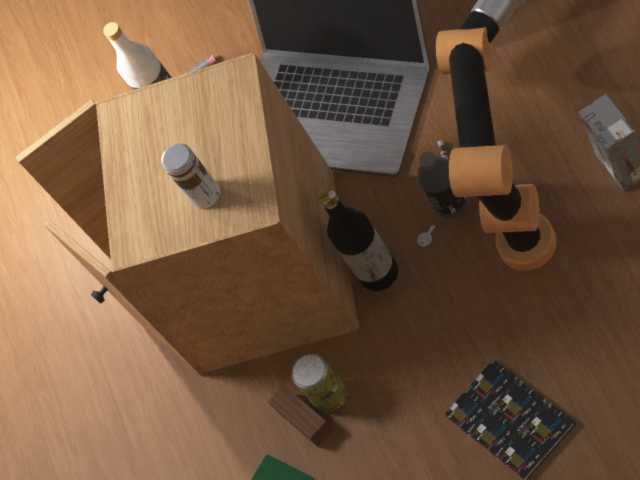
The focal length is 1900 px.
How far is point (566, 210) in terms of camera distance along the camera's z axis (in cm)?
341.1

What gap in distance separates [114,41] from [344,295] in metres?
0.66

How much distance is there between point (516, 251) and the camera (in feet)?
11.04

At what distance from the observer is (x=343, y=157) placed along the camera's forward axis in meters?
3.60

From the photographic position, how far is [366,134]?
3.61 m

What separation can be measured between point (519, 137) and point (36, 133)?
1.02 metres

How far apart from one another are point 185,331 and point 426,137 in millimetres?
606

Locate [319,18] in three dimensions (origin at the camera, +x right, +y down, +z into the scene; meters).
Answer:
(-0.001, -0.426, 3.652)

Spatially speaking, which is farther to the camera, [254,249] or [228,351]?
[228,351]

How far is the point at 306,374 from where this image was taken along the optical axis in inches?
129.53

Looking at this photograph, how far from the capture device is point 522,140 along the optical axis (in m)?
3.51

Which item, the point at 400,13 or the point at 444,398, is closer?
the point at 444,398

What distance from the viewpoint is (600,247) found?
11.010ft

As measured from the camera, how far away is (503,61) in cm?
359.7

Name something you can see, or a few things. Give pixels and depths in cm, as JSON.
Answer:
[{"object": "bottle", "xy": [439, 185], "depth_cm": 338.0}, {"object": "laptop", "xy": [348, 75], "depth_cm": 368.3}]

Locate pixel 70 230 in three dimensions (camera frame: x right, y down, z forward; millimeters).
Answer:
(-492, -19, 3745)

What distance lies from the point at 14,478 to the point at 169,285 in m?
0.58
